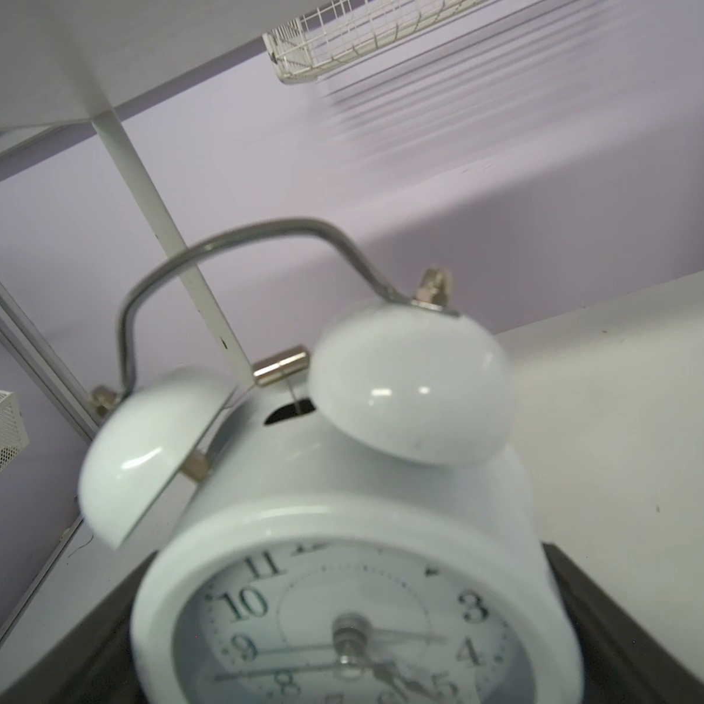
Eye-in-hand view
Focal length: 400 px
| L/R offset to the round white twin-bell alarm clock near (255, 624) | left: 0.7 inches |
